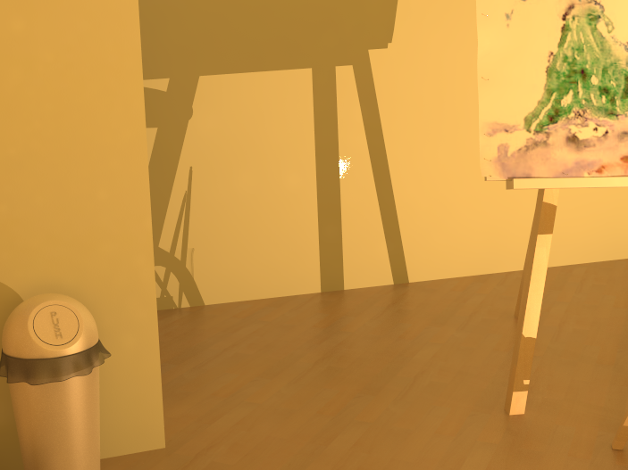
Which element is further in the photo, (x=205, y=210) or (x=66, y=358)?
(x=205, y=210)

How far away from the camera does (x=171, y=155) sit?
11.6 ft

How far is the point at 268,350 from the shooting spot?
3089mm

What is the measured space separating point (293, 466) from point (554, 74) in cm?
140

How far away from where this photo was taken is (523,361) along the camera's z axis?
2450mm

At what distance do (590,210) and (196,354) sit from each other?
249 cm

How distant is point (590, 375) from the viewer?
277 cm

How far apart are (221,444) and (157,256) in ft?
4.81

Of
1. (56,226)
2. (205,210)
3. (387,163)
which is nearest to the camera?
(56,226)

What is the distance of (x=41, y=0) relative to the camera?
6.46 feet

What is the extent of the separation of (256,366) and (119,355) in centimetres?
81

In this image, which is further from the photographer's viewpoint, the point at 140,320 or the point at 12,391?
the point at 140,320

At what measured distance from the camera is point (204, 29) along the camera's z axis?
3492 millimetres

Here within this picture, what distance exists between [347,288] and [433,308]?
0.52 meters

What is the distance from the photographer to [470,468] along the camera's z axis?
83.3 inches

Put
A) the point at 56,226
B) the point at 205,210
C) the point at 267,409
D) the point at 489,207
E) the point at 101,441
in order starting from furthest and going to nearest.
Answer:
1. the point at 489,207
2. the point at 205,210
3. the point at 267,409
4. the point at 101,441
5. the point at 56,226

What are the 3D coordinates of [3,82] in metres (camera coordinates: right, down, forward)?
(-0.75, -0.37, 1.97)

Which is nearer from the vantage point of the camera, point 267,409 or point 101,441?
point 101,441

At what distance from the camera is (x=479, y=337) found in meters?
3.19

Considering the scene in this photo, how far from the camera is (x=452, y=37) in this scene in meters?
3.91

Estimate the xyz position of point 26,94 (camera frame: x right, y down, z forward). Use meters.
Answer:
(-0.70, -0.34, 1.99)

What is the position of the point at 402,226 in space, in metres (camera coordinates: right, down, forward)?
(0.45, -0.04, 4.00)

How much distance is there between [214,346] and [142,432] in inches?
35.6
